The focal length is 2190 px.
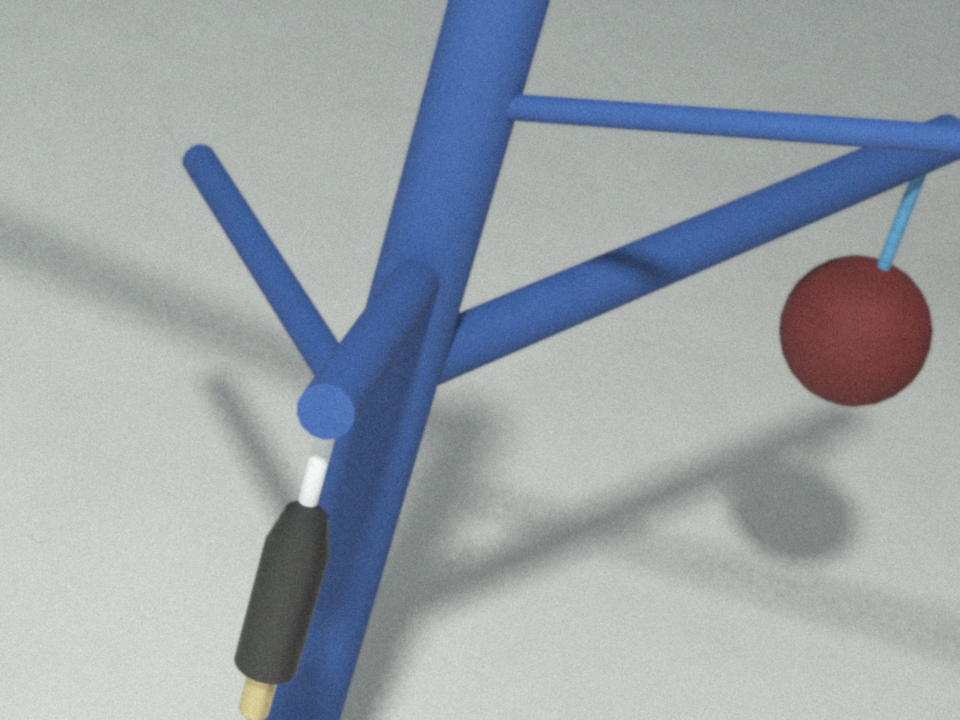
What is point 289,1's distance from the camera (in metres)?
1.15

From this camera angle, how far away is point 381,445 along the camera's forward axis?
0.45m

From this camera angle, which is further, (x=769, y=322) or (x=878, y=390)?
(x=769, y=322)

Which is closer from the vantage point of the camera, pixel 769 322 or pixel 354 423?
pixel 354 423

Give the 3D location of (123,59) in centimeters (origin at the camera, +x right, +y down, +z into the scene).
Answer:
(-16.5, -13.9, 101.6)

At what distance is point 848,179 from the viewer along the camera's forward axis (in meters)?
0.52

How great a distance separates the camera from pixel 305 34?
3.639 ft

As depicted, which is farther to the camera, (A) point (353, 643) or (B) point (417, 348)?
(A) point (353, 643)

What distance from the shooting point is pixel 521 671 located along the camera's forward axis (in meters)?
0.67

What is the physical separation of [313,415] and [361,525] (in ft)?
0.35

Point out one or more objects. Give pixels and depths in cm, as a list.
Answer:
- plug [281,605]: 36.8 cm

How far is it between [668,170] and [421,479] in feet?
1.20

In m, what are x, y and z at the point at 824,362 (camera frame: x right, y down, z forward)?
(0.088, 0.001, 0.562)

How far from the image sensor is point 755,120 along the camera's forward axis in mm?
392

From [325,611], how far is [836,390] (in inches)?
6.57

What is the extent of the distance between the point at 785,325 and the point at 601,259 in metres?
0.11

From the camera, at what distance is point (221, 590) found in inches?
26.16

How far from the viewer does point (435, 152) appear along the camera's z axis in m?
0.42
